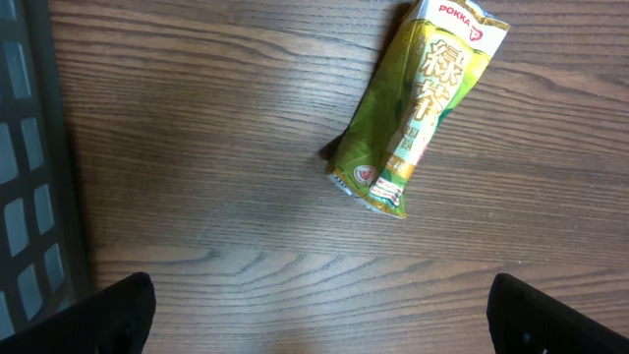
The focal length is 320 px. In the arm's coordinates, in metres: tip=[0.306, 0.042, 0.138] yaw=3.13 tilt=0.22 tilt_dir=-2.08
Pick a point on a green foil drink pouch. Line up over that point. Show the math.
Green foil drink pouch: at (448, 35)
Where the gripper would land: (294, 171)
Error right in the picture ~ 0.083 m
Error up in the picture ~ 0.088 m
Picture right, in the arm's axes = (cos(yaw), sin(yaw)) = (cos(3.13), sin(3.13)) = (-1.000, 0.012)
Picture up, in the arm's axes = (-sin(yaw), cos(yaw)) = (-0.012, -1.000)
Move = error right * picture right + error up * picture up = 0.083 * (-1.000, 0.012) + 0.088 * (-0.012, -1.000) = (-0.084, -0.087) m
Goal = tip + move = (0.306, 0.042) + (-0.084, -0.087) = (0.222, -0.045) m
Distance to move = sqrt((-0.084)**2 + (-0.087)**2) = 0.121 m
Lined up before moving (within 0.02 m)? 0.121 >= 0.02, so no
